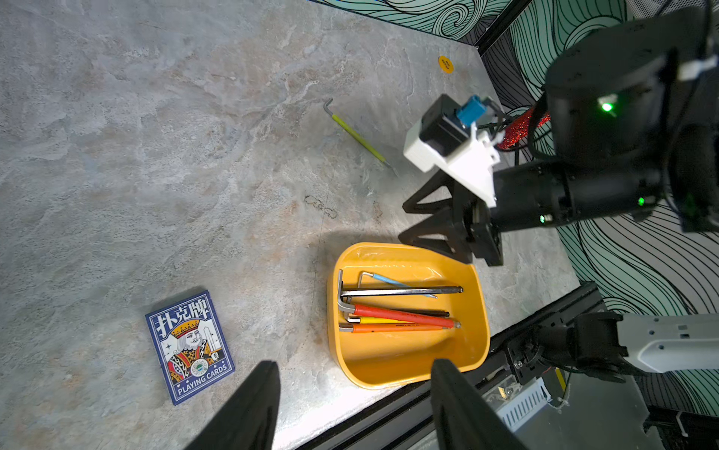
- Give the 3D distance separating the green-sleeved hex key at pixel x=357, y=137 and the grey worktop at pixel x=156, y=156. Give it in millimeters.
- About 306 mm.
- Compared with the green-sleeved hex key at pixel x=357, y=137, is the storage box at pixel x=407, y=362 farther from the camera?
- Nope.
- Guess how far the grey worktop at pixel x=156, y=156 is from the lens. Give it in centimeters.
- About 32.5 cm.
